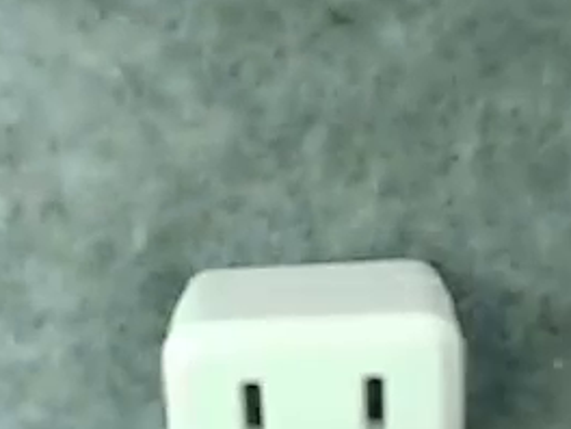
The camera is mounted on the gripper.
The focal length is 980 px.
Is the camera more than 6 centimetres away from pixel [254, 141]?
Yes.
What depth would a depth sensor at the camera report for pixel [507, 74], in cm?
Around 10.3 centimetres.
From where this photo was taken, how far away is pixel [150, 24], in cm?
Around 10.2 centimetres.
Can you tell how far pixel [251, 157] is from the camera, in cm?
Around 10.8 centimetres.
I'd like the distance from the camera to pixel [485, 128]. Use cm.
Around 10.5 centimetres.
